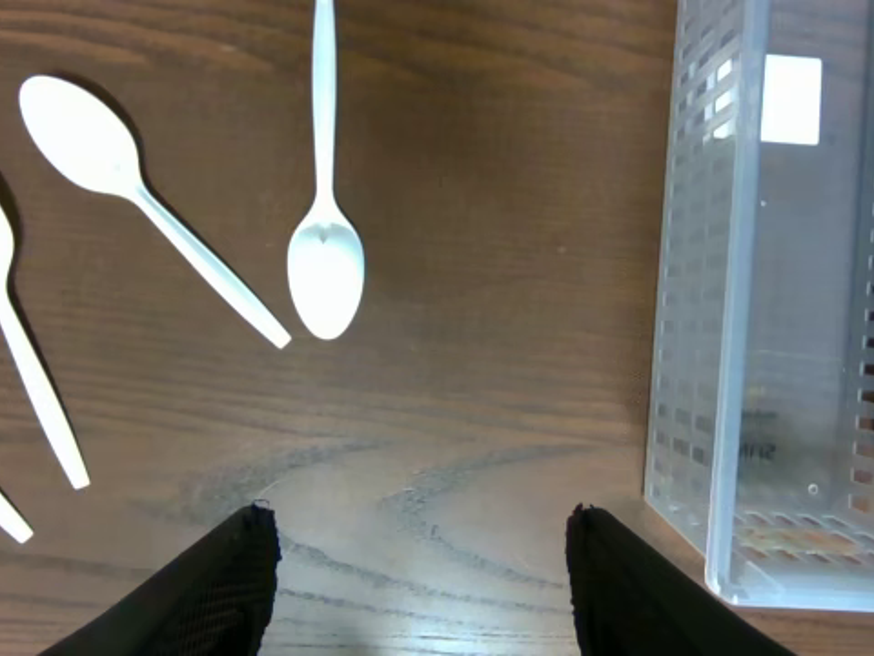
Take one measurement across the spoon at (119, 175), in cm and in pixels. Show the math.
True size ≈ 17.5 cm
Edge pixels: (25, 81), (287, 343)
Size in pixels = sqrt((287 - 25)^2 + (343 - 81)^2) = 371 px
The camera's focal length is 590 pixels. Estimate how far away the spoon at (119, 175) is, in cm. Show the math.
Distance from the camera = focal length * true size / size in pixels = 590 * 17.5 / 371 = 27.8 cm
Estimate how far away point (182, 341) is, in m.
0.29
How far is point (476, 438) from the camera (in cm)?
29.8
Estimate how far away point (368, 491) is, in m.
0.30
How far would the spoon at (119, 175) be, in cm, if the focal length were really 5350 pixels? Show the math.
Distance from the camera = focal length * true size / size in pixels = 5350 * 17.5 / 371 = 252.4 cm
